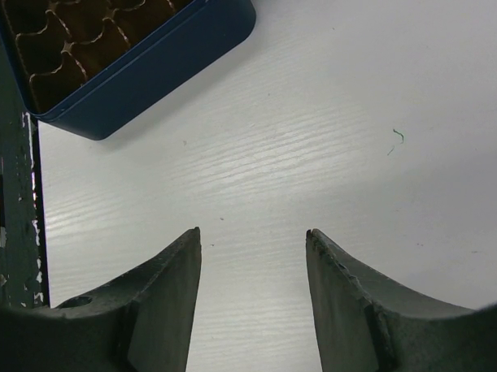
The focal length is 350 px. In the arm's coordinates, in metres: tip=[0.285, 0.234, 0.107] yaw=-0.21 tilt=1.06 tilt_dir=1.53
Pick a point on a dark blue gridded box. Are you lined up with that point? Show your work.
Dark blue gridded box: at (106, 53)
Where the gripper would land, going straight down: (294, 240)
Gap right in the image ≈ -0.145 m
Gap up in the image ≈ 0.147 m
Image right, in the arm's axes = (cos(yaw), sin(yaw)) = (cos(-0.21), sin(-0.21)) = (0.978, -0.208)
Image up, in the arm's axes = (-sin(yaw), cos(yaw)) = (0.208, 0.978)
Move = gap right · image right + gap up · image up = -0.145 · (0.978, -0.208) + 0.147 · (0.208, 0.978) = (-0.111, 0.174) m
Goal = tip + move = (0.285, 0.234) + (-0.111, 0.174) = (0.174, 0.408) m
Length of the move = √((-0.111)² + 0.174²) = 0.206 m
Lined up (within 0.02 m)? 0.206 ≥ 0.02, so no
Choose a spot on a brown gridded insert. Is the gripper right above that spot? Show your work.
Brown gridded insert: at (74, 34)
Where the gripper would land, going straight down: (294, 240)
Gap right in the image ≈ -0.170 m
Gap up in the image ≈ 0.164 m
Image right, in the arm's axes = (cos(yaw), sin(yaw)) = (cos(-0.21), sin(-0.21)) = (0.978, -0.208)
Image up, in the arm's axes = (-sin(yaw), cos(yaw)) = (0.208, 0.978)
Move = gap right · image right + gap up · image up = -0.170 · (0.978, -0.208) + 0.164 · (0.208, 0.978) = (-0.132, 0.196) m
Goal = tip + move = (0.285, 0.234) + (-0.132, 0.196) = (0.153, 0.430) m
Length of the move = √((-0.132)² + 0.196²) = 0.236 m
Lined up (within 0.02 m)? 0.236 ≥ 0.02, so no
